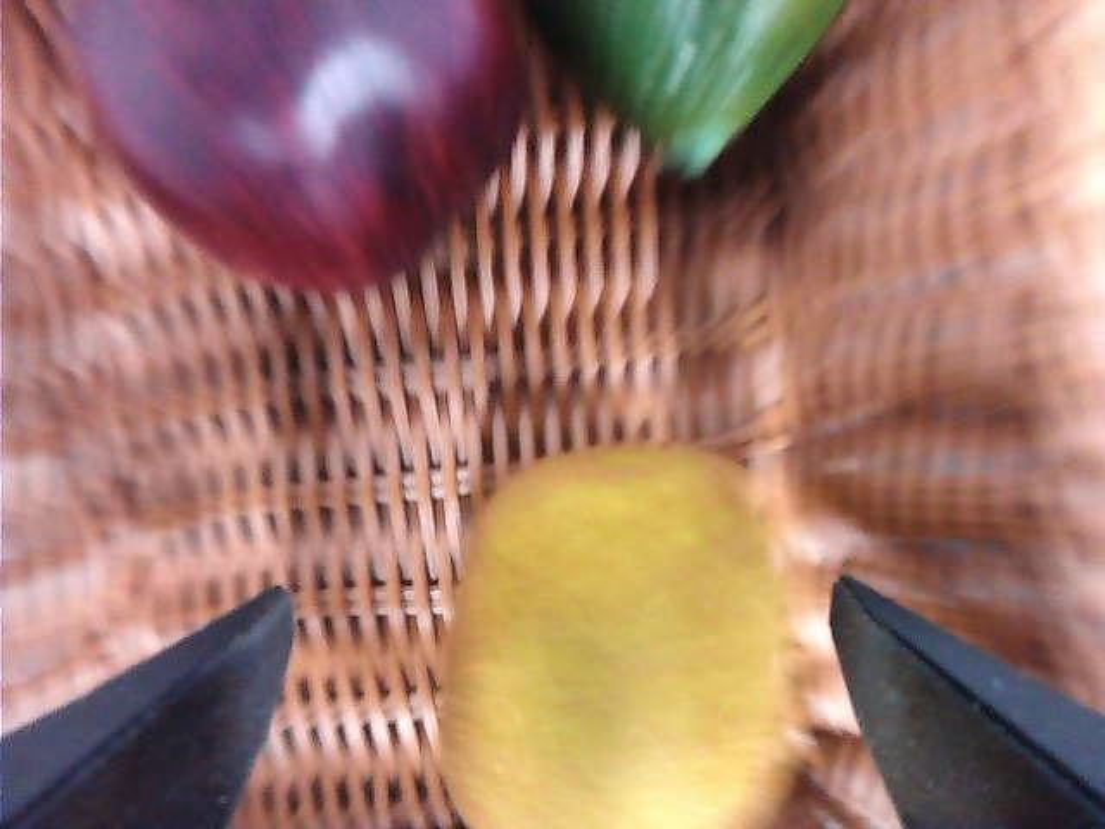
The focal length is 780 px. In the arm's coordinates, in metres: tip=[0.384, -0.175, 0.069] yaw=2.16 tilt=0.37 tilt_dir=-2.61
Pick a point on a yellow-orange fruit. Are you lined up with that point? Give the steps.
Yellow-orange fruit: at (622, 641)
Where the gripper would land: (572, 603)
Gap right in the picture ≈ 0.006 m
Gap up in the picture ≈ -0.002 m
Picture right, in the arm's axes = (cos(yaw), sin(yaw)) = (cos(2.16), sin(2.16)) = (-0.556, 0.831)
Picture up, in the arm's axes = (-sin(yaw), cos(yaw)) = (-0.831, -0.556)
Move = gap right × picture right + gap up × picture up = 0.006 × (-0.556, 0.831) + (-0.002) × (-0.831, -0.556) = (-0.002, 0.006) m
Target = tip + move = (0.384, -0.175) + (-0.002, 0.006) = (0.382, -0.169) m
Distance to move = √((-0.002)² + 0.006²) = 0.006 m
Lined up (within 0.02 m)? 0.006 < 0.02, so yes
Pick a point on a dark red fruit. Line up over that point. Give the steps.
Dark red fruit: at (296, 130)
Where the gripper would land: (572, 603)
Gap right in the picture ≈ -0.034 m
Gap up in the picture ≈ 0.065 m
Picture right, in the arm's axes = (cos(yaw), sin(yaw)) = (cos(2.16), sin(2.16)) = (-0.556, 0.831)
Picture up, in the arm's axes = (-sin(yaw), cos(yaw)) = (-0.831, -0.556)
Move = gap right × picture right + gap up × picture up = -0.034 × (-0.556, 0.831) + 0.065 × (-0.831, -0.556) = (-0.035, -0.064) m
Target = tip + move = (0.384, -0.175) + (-0.035, -0.064) = (0.349, -0.239) m
Distance to move = √((-0.035)² + (-0.064)²) = 0.073 m
Lined up to begin with (within 0.02 m)? 0.073 ≥ 0.02, so no
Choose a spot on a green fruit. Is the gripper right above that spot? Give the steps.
Green fruit: at (691, 59)
Where the gripper would land: (572, 603)
Gap right in the picture ≈ 0.017 m
Gap up in the picture ≈ 0.078 m
Picture right, in the arm's axes = (cos(yaw), sin(yaw)) = (cos(2.16), sin(2.16)) = (-0.556, 0.831)
Picture up, in the arm's axes = (-sin(yaw), cos(yaw)) = (-0.831, -0.556)
Move = gap right × picture right + gap up × picture up = 0.017 × (-0.556, 0.831) + 0.078 × (-0.831, -0.556) = (-0.074, -0.029) m
Target = tip + move = (0.384, -0.175) + (-0.074, -0.029) = (0.310, -0.204) m
Distance to move = √((-0.074)² + (-0.029)²) = 0.079 m
Lined up (within 0.02 m)? 0.079 ≥ 0.02, so no
